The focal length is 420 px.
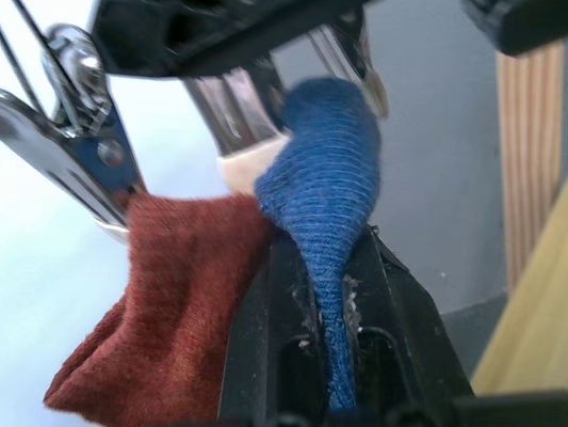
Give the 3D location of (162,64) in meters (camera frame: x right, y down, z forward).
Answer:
(-0.022, -0.027, 0.076)

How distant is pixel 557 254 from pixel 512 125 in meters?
0.110

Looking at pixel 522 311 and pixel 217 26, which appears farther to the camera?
pixel 522 311

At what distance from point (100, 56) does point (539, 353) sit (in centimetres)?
26.9

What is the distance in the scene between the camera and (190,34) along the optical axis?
0.072m

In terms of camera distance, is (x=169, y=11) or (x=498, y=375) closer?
(x=169, y=11)

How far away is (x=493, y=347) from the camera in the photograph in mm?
252

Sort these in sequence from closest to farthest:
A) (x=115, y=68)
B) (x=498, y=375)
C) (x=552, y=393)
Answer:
(x=552, y=393)
(x=115, y=68)
(x=498, y=375)

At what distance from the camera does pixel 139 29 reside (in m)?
0.072

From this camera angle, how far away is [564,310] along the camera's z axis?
0.258 meters

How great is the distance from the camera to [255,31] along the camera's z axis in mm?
70

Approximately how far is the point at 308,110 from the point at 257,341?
55 millimetres

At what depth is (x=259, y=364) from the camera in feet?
0.205

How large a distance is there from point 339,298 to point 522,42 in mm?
50

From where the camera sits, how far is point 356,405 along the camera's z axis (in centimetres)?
6.2

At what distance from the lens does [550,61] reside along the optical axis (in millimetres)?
305

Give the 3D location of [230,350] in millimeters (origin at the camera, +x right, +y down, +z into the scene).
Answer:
(-8, 22, 68)

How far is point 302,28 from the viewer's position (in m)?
0.069

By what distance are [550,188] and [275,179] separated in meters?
0.351

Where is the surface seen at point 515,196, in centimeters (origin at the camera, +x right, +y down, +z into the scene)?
(20.6, -1.5, 36.7)

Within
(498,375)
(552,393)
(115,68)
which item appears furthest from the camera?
(498,375)

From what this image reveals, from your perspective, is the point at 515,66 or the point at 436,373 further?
the point at 515,66

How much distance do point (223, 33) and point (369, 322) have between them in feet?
0.173
